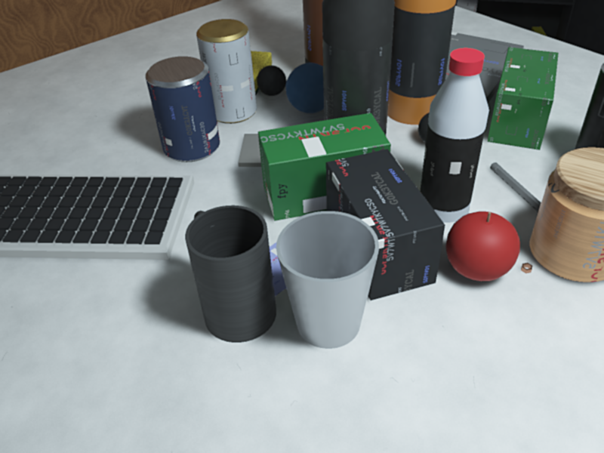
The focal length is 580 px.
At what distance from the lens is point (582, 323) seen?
0.519 meters

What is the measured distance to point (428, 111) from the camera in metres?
0.763

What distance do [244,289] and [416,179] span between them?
0.974 ft

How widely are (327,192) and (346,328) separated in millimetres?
171

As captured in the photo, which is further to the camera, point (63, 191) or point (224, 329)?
point (63, 191)

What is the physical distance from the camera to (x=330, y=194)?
60.1cm

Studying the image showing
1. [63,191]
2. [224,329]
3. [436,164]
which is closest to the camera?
[224,329]

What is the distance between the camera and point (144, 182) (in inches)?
26.58

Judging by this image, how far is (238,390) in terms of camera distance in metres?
0.482

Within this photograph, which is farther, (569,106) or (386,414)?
(569,106)

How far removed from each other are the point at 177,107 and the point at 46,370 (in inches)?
12.68

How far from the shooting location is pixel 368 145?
606 millimetres

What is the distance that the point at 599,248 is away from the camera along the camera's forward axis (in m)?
0.518

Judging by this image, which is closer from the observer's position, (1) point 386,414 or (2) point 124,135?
(1) point 386,414

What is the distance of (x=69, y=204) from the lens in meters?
0.650

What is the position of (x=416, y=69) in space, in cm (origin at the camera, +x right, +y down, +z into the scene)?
(14.2, -19.4, 72.2)

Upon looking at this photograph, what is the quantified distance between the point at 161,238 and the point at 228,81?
25.2cm

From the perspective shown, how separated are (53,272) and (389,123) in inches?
17.85

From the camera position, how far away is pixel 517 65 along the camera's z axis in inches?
29.07

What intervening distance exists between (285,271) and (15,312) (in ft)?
0.934

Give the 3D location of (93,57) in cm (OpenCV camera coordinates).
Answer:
(-34.8, -28.2, 97.1)

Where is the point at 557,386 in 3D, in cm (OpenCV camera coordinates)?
(20.7, 13.0, 47.3)

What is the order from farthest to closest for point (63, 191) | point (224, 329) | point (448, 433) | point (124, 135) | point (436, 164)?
1. point (124, 135)
2. point (63, 191)
3. point (436, 164)
4. point (224, 329)
5. point (448, 433)
